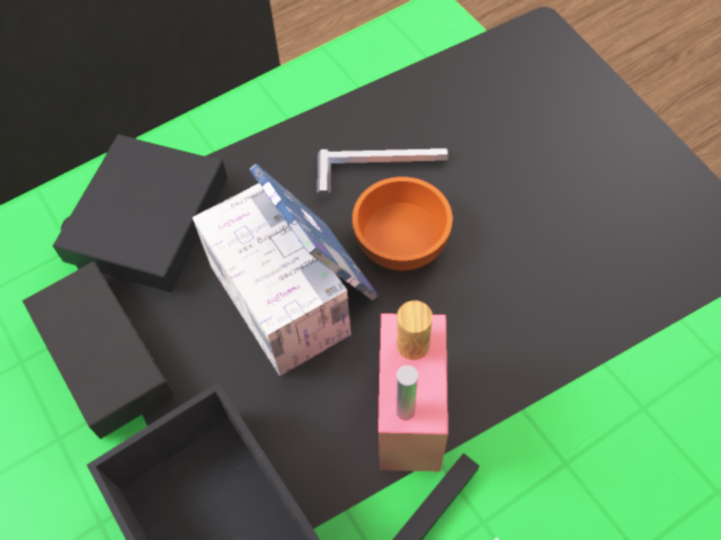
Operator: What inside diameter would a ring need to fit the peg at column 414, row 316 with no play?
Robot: 1.6 centimeters
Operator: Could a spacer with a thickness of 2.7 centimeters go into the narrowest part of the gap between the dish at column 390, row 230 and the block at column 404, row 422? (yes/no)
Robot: Yes
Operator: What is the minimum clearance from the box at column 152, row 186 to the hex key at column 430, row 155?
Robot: 5.9 centimeters
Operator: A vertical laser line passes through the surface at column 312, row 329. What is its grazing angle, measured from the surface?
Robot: 0 deg
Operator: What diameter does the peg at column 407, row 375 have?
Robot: 0.9 centimeters
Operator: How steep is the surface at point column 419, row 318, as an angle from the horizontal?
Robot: 0 deg
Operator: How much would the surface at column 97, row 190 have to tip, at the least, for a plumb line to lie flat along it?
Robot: 90 deg
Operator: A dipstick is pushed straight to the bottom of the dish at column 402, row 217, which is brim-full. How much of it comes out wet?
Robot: 1.8 centimeters
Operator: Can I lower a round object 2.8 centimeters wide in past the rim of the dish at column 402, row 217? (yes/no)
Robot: Yes
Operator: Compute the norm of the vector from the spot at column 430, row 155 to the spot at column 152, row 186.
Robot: 17.9 centimeters
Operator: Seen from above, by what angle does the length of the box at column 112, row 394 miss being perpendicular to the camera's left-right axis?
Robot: 31 deg
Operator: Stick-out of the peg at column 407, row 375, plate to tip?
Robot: 4.5 centimeters
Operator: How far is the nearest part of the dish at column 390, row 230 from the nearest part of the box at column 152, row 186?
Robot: 9.2 centimeters
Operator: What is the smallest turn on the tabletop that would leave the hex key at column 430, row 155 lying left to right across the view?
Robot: 0 deg
